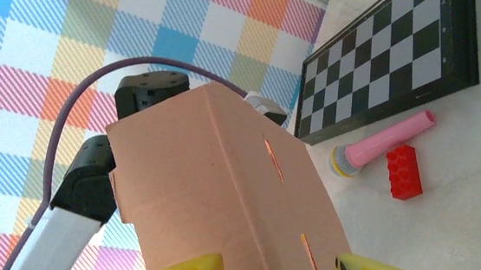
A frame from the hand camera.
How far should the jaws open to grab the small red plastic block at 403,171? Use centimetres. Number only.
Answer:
3.4
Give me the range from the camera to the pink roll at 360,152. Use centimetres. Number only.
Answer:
48.5
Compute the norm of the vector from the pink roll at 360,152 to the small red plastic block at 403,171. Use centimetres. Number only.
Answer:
7.8
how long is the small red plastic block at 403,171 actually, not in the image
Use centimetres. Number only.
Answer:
6.5
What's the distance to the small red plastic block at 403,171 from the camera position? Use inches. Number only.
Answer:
16.5
